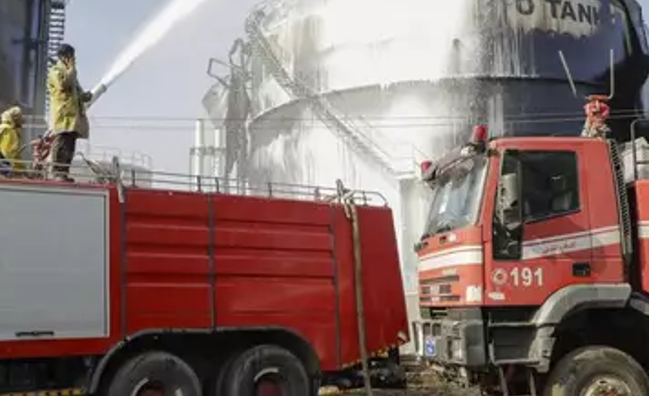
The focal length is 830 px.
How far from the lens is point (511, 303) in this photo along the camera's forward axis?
8061 mm

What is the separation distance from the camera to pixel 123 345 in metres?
8.52

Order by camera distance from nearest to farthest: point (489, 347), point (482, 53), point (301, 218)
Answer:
point (489, 347) < point (301, 218) < point (482, 53)

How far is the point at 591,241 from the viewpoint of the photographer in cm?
828

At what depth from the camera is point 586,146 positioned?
842cm

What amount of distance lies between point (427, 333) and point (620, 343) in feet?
6.55

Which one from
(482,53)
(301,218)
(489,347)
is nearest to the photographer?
(489,347)

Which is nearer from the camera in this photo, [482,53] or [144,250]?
[144,250]

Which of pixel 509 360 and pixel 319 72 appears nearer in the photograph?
pixel 509 360

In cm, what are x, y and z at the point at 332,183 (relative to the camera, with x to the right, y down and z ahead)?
(25, -45, 2536)

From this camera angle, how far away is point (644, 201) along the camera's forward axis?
27.8ft

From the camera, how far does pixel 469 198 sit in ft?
27.8

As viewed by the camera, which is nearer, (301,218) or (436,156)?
(301,218)

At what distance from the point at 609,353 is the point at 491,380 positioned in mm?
1240

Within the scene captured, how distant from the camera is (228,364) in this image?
357 inches

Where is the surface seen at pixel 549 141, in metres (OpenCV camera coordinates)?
(2.27, -0.57, 8.38)

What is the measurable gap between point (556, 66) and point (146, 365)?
17714 millimetres

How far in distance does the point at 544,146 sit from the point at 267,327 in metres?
3.53

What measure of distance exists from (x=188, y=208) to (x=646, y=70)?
66.9 ft

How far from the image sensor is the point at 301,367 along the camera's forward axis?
9.35 m

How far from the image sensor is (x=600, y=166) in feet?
27.6

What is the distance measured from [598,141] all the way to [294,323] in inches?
150

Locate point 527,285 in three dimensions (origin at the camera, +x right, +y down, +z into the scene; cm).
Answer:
(198, 85, 811)
